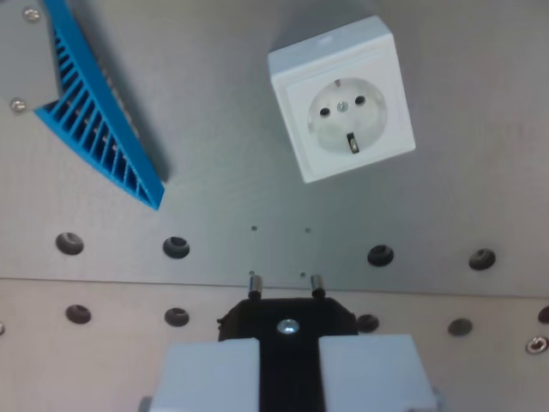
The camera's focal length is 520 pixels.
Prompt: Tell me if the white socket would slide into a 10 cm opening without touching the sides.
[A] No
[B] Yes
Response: [B] Yes

